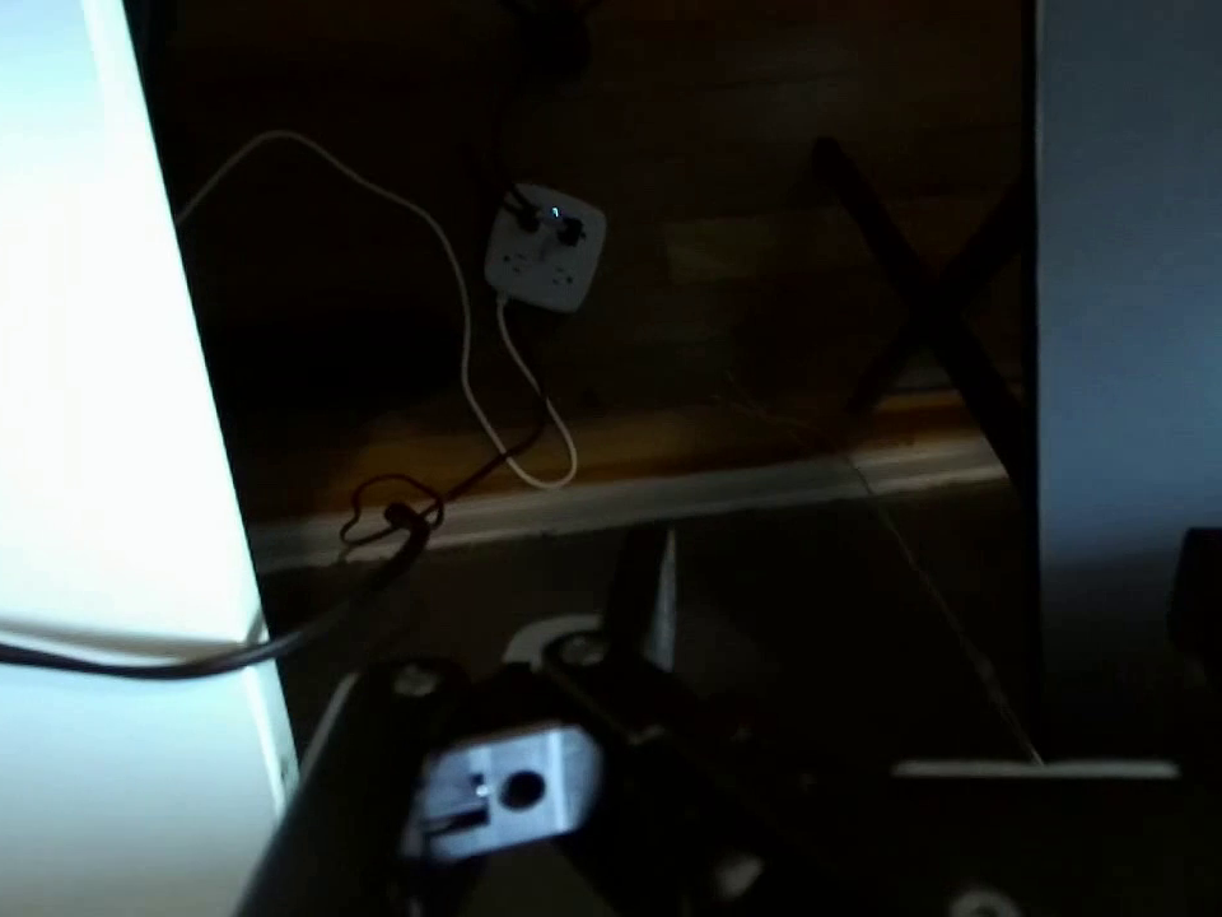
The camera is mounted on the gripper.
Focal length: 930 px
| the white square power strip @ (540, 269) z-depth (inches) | 35.5 |
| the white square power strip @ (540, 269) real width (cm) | 10.2 |
